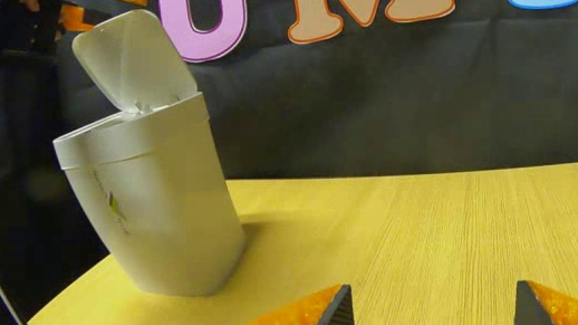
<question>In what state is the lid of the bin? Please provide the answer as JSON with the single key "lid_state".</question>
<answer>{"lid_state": "open"}</answer>
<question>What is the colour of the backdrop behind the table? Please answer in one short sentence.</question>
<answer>The backdrop behind the table is black.</answer>
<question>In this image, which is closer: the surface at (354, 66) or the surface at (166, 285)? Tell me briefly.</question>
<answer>The surface at (166, 285), it seems.</answer>
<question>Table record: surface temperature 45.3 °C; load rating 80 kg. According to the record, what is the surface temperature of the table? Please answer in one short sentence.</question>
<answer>The surface temperature of the table is 45.3 °C.</answer>
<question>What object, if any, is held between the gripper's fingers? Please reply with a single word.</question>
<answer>Nothing</answer>
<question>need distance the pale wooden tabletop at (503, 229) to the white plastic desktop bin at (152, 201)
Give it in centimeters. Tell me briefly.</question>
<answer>Looks like 44.1 cm.</answer>
